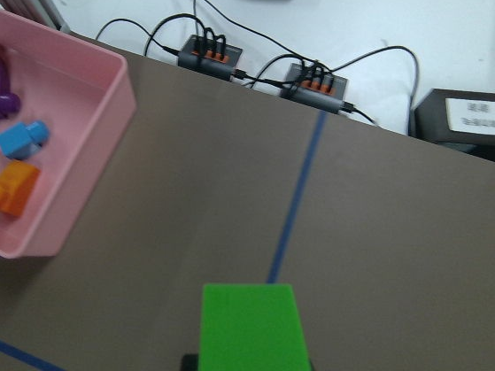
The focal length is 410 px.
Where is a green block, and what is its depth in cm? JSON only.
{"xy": [249, 326], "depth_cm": 13.2}
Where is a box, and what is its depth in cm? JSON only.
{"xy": [77, 173], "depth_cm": 45.1}
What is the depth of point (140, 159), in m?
0.527
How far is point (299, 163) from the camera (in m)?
0.516
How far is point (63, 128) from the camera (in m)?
0.545
